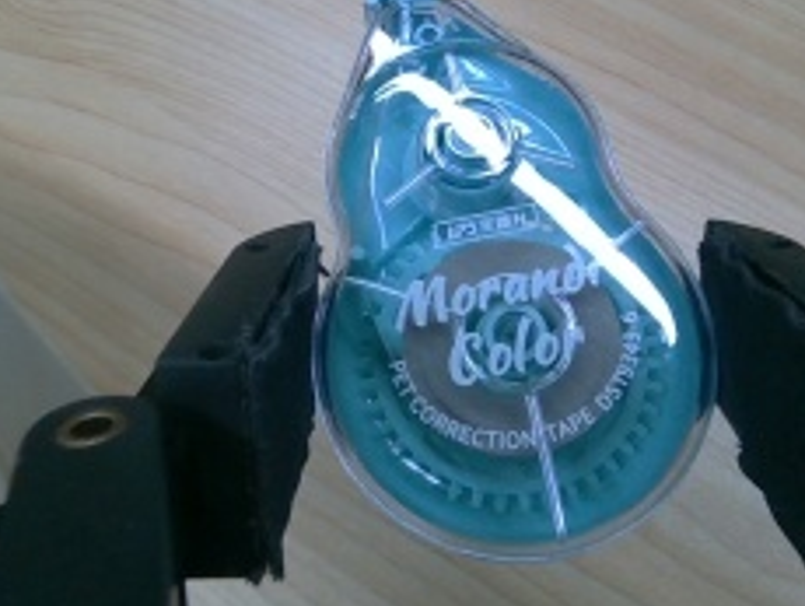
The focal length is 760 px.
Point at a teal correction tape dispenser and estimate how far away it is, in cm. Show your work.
Location: (512, 352)
Edge pixels: (350, 93), (616, 530)
Span in the image = √((616 - 350)² + (530 - 93)²) = 512 px
True span ≈ 5.9 cm
Depth = focal length · true span / span in the image = 760 · 5.9 / 512 = 8.8 cm
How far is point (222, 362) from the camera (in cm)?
6.7
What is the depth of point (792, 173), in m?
0.22
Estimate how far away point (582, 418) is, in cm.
7.9
